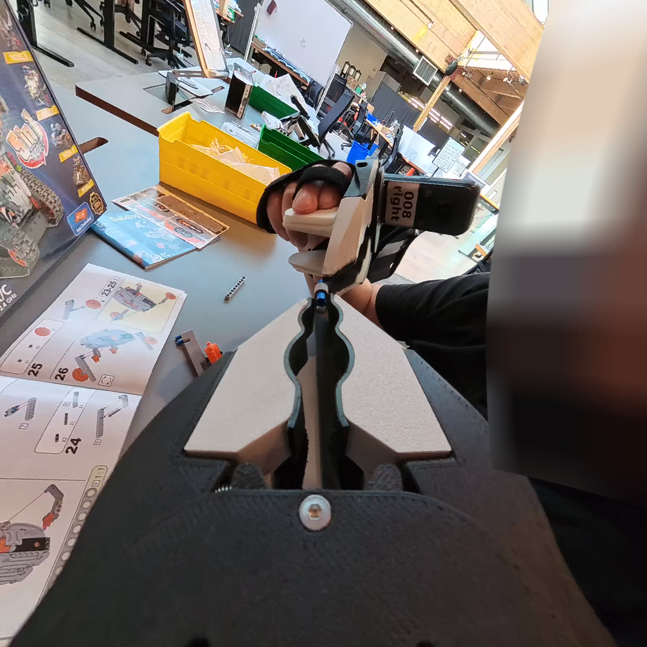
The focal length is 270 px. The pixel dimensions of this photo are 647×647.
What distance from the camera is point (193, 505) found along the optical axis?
51mm

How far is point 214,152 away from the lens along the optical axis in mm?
678

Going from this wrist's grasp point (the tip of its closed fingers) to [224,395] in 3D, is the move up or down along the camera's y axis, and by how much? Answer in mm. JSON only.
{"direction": "down", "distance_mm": 35}

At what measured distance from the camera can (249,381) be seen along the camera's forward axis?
8.3 cm

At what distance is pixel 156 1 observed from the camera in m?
3.246

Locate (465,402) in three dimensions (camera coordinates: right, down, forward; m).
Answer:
(0.040, 0.022, 0.076)

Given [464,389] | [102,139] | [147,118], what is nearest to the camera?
[464,389]

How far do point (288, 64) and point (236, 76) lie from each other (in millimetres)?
2738

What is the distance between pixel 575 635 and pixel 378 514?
0.100 ft

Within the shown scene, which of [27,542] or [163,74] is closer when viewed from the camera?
[27,542]

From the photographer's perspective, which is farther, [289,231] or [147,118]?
[147,118]

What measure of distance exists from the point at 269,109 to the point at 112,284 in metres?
1.650

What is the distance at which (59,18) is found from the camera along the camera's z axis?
2.957m

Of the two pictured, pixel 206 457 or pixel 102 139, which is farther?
pixel 102 139

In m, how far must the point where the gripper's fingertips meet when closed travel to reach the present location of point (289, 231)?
0.105

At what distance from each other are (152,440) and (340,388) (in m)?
0.050

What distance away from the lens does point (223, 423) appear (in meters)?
0.071

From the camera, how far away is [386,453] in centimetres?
6.4

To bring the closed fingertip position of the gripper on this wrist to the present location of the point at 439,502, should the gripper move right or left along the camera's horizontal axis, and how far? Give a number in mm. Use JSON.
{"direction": "right", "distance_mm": 24}

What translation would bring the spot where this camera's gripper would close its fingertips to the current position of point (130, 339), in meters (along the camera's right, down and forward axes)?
(-0.235, 0.033, 0.179)

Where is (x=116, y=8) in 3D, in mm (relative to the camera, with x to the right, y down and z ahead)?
(-2935, -4468, 3847)

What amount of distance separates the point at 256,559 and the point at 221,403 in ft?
0.130

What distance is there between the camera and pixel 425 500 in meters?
0.052

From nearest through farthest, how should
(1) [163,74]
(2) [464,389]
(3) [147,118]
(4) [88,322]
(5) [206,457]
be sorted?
1. (5) [206,457]
2. (4) [88,322]
3. (2) [464,389]
4. (3) [147,118]
5. (1) [163,74]

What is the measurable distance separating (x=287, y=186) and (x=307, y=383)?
0.294 m

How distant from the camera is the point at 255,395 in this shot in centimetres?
7.9

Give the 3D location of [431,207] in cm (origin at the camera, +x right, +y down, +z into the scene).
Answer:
(9.7, -10.5, 24.5)
